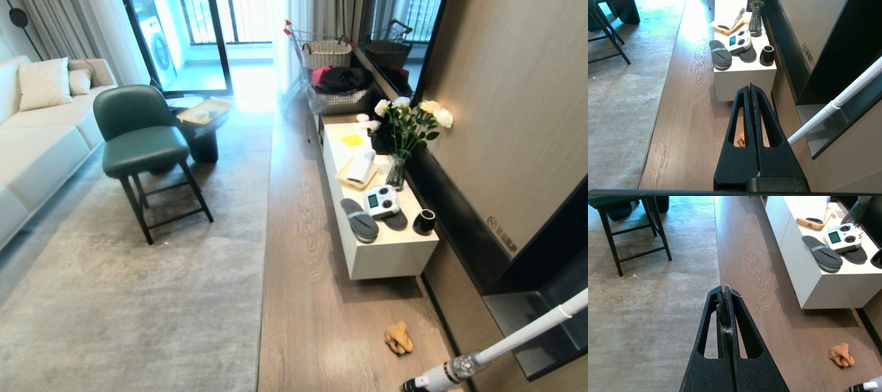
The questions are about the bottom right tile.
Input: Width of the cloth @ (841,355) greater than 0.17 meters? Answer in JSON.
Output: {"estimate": false}
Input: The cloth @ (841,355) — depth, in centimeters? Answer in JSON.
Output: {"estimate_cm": 114.9}
